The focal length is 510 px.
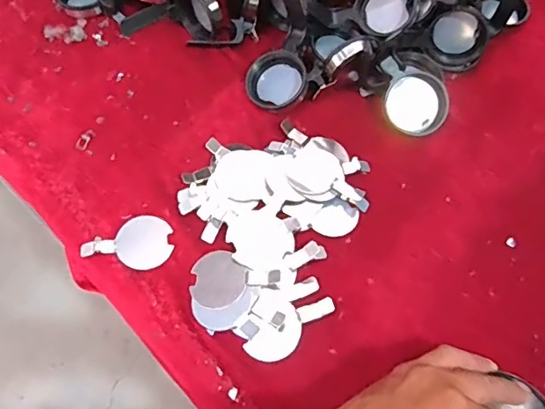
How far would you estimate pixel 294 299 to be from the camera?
470mm

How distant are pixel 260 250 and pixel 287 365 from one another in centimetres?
10.2

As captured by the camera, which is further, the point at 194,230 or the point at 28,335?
the point at 28,335

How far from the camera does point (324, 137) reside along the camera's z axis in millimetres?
554

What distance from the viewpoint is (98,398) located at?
41.36 inches

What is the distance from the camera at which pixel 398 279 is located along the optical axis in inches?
19.21

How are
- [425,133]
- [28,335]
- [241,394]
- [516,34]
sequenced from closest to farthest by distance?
1. [241,394]
2. [425,133]
3. [516,34]
4. [28,335]

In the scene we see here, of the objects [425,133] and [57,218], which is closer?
[57,218]

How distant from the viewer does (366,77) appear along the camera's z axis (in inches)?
21.99

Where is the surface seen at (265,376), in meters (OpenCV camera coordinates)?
(-0.005, 0.141, 0.446)

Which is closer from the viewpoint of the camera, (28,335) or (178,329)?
(178,329)

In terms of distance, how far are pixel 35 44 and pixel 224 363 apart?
1.407 ft

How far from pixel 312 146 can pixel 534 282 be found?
9.77 inches

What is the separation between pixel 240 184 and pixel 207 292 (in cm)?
11.0

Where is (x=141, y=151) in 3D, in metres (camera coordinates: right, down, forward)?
(-0.138, -0.057, 0.535)

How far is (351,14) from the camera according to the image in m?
0.57

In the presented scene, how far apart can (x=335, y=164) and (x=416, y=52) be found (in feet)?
0.57

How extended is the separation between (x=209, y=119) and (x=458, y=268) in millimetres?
297

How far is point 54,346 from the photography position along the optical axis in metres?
1.11

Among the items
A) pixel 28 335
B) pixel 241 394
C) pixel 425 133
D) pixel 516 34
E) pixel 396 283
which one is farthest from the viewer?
pixel 28 335

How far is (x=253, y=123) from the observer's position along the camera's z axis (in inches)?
21.78

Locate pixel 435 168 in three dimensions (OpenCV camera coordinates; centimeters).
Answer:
(17.3, -4.0, 54.1)

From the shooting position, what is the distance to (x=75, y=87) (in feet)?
1.87
